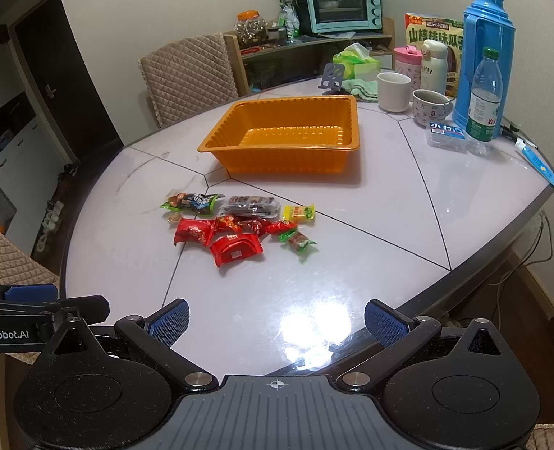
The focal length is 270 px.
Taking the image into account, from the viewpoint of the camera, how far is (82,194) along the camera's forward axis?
6.543ft

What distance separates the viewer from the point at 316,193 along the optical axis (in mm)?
429

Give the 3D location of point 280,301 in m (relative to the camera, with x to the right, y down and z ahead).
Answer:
(0.004, 0.092, 0.315)

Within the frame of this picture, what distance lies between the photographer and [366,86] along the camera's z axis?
0.631 metres

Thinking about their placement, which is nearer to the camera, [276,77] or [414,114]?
[414,114]

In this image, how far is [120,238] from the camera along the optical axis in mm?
442

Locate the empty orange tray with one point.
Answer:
[288,138]

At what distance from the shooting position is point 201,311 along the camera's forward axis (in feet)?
1.056

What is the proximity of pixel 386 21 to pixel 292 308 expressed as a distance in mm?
1616

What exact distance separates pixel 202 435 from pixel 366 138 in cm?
56.2

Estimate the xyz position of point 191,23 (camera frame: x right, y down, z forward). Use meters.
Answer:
(-0.459, -1.100, 1.102)

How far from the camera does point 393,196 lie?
0.397 m

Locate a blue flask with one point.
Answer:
(486, 30)

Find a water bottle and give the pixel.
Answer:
(484,97)

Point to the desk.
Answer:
(438, 210)

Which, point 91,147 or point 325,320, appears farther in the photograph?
point 91,147

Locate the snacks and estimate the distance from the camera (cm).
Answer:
(238, 225), 38.9 cm

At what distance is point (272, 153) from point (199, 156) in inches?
8.47

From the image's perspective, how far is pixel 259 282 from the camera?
1.109 feet

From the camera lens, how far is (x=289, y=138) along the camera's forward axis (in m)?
0.550

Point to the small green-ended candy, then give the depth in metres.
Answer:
(298,242), 0.349 metres

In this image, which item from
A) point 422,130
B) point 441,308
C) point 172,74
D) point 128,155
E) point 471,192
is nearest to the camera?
point 441,308

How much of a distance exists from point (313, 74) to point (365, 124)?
45.36 inches
